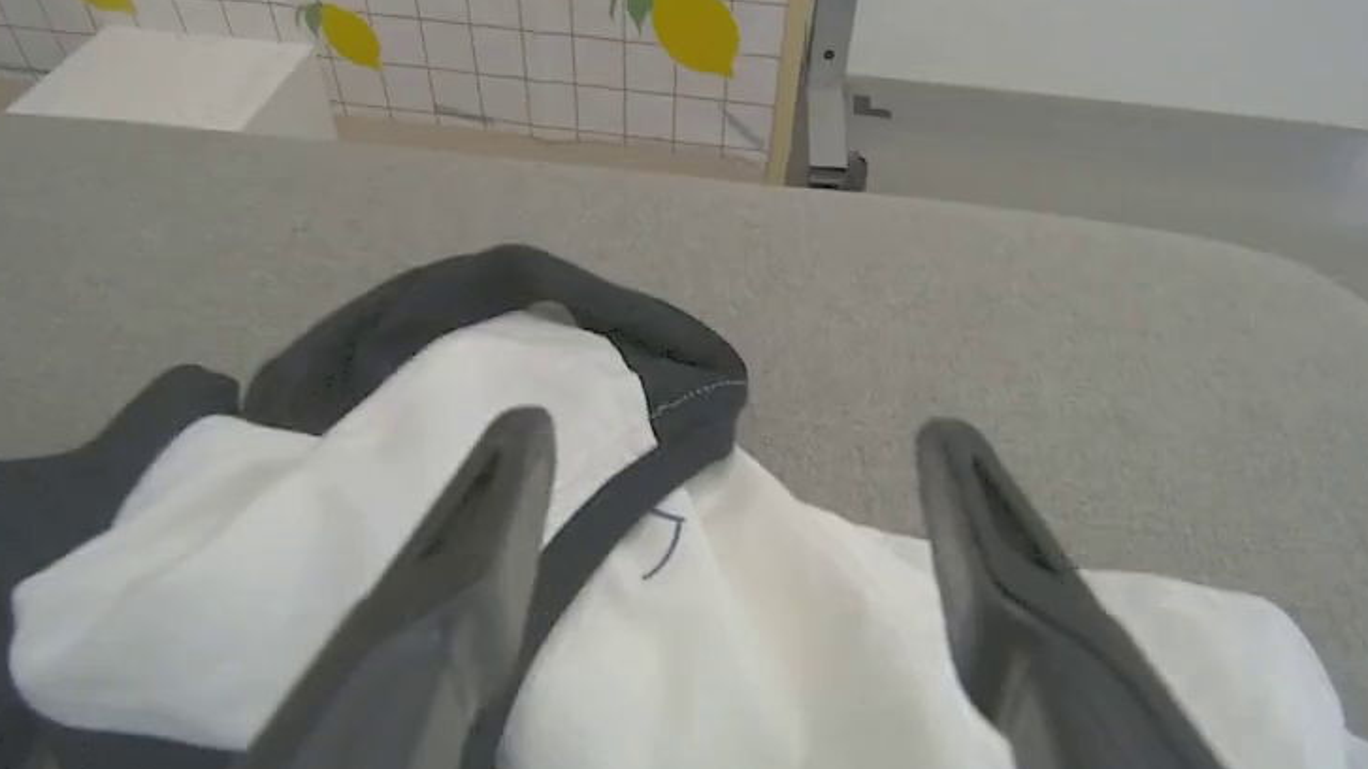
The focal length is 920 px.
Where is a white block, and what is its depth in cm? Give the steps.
Pixel: (142, 78)
Opposite edges: (55, 68), (327, 92)
Size in pixels = sqrt((327 - 55)**2 + (92 - 68)**2) = 273 px
Physical size ~ 24.6 cm
Distance = focal length * physical size / size in pixels = 920 * 24.6 / 273 = 82.9 cm
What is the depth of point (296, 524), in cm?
20.4
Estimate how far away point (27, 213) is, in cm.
35.0
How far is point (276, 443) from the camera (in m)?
0.23
